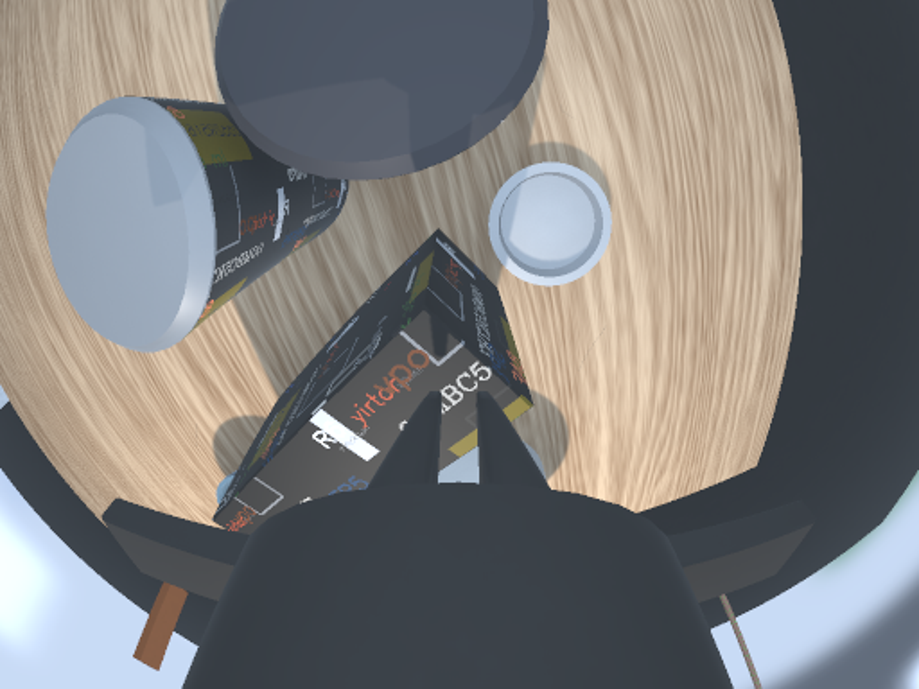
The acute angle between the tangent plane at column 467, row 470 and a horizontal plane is 90 degrees.
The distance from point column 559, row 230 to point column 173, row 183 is 166 mm.
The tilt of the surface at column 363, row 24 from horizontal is 0 degrees.
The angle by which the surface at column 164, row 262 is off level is 0 degrees.
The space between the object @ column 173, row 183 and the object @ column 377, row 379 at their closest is 40 mm.
